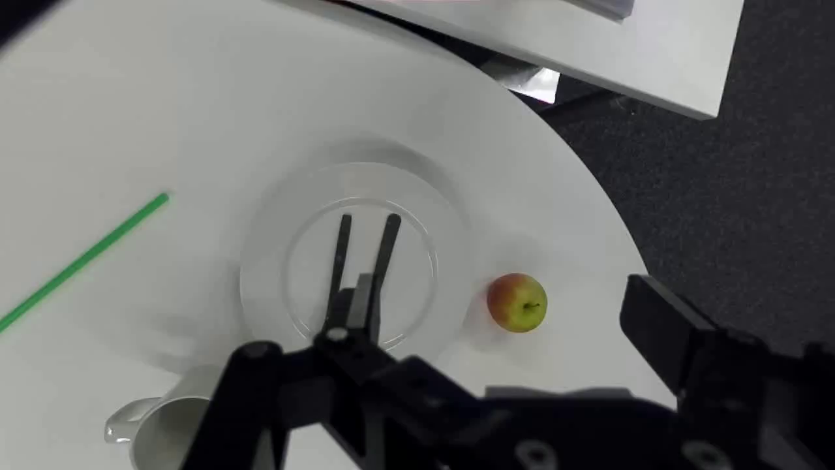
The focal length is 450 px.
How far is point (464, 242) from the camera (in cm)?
52.0
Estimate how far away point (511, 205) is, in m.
0.541
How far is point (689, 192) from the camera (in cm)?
155.1
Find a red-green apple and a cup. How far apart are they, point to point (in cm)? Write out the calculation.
Red-green apple: at (518, 303), depth: about 49.9 cm
Cup: at (168, 432), depth: about 41.3 cm
Difference in the image plane: about 36.0 cm
Depth difference = 49.9 - 41.3 = 8.6 cm
Straight-line distance = sqrt(difference in the image plane^2 + depth difference^2) = sqrt(36.0^2 + 8.6^2) = 37.0 cm
